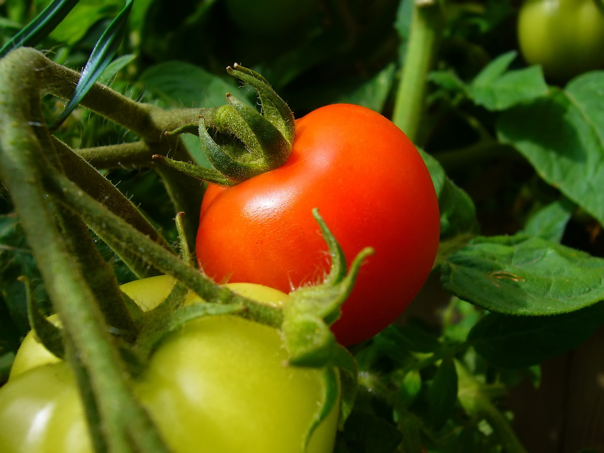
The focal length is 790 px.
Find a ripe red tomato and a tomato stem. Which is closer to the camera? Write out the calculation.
Ripe red tomato: pixel (350, 207), depth ≈ 18.4 cm
Tomato stem: pixel (154, 252), depth ≈ 15.2 cm
Comparison: 15.2 < 18.4
Answer: tomato stem
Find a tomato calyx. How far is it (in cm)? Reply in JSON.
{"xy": [317, 329], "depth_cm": 14.9}
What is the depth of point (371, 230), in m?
0.185
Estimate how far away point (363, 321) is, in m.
0.194
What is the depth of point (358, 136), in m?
0.194
